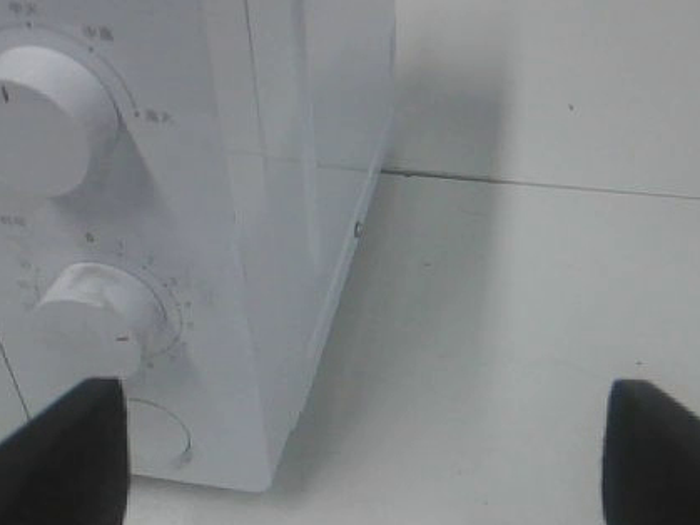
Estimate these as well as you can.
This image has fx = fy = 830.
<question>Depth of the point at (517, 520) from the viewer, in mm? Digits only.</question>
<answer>338</answer>
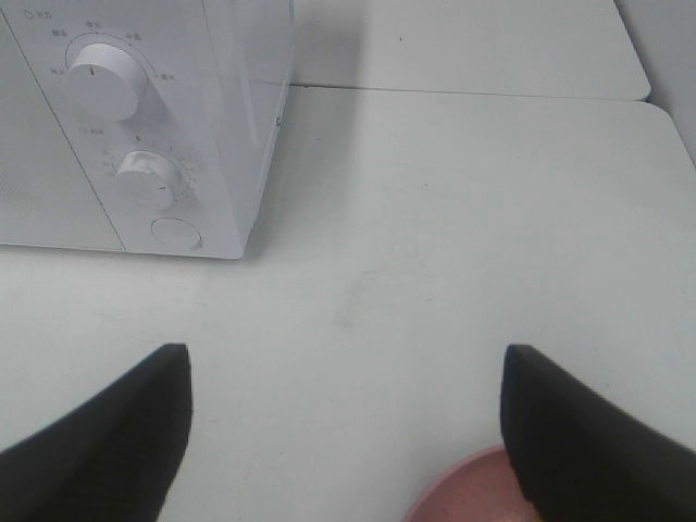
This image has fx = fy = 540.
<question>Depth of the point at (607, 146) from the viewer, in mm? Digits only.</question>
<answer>541</answer>
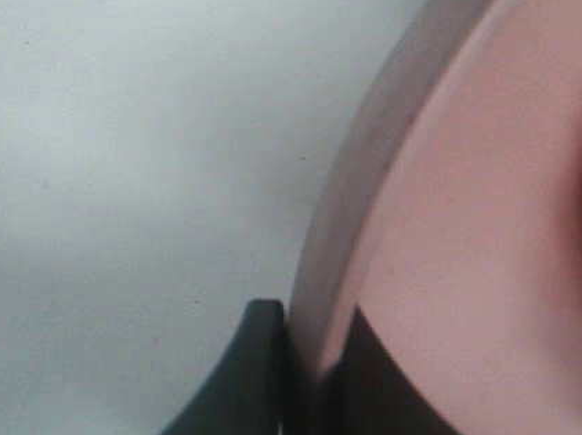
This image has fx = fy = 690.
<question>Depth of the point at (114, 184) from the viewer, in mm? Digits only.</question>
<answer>214</answer>
